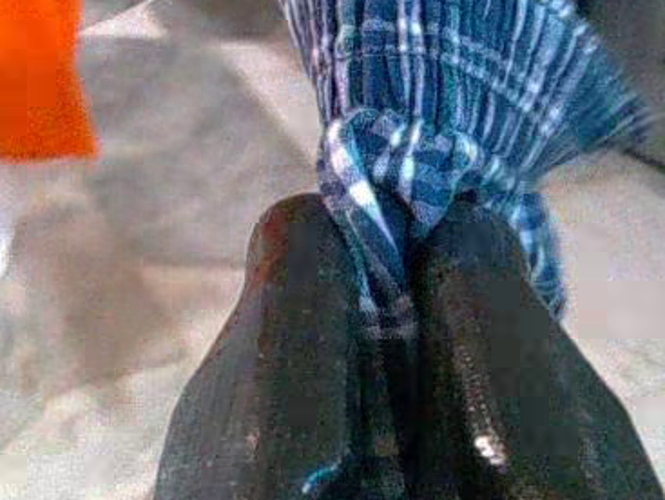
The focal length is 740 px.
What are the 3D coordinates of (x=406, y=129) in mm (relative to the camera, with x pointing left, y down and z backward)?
(-10, -16, -95)

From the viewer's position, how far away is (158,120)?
109.3 cm

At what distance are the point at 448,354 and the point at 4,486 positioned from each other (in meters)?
0.827

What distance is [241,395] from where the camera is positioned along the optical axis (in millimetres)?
63

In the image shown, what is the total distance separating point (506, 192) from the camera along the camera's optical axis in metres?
0.112

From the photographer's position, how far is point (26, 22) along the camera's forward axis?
0.762m

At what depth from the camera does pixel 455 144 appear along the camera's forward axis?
0.318ft

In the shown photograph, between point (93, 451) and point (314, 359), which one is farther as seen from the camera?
point (93, 451)

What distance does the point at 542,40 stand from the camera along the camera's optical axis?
0.353ft

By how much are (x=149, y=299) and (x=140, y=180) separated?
194 millimetres

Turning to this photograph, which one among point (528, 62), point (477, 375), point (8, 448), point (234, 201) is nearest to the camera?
point (477, 375)

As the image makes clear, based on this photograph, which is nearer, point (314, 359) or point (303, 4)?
point (314, 359)

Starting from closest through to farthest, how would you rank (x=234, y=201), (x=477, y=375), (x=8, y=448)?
(x=477, y=375) → (x=8, y=448) → (x=234, y=201)

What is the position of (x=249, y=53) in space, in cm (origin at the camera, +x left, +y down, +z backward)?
(13.9, -33.1, -121.3)

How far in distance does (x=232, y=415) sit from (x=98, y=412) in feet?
2.741

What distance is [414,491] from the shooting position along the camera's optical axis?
79mm

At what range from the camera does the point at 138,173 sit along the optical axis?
1.031 meters

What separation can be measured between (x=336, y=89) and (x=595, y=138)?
4.9 cm

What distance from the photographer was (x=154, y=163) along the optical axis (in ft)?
3.425

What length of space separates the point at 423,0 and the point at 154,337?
33.20 inches

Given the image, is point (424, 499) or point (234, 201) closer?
point (424, 499)

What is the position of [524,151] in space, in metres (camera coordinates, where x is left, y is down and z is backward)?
(-0.030, -0.015, -0.113)
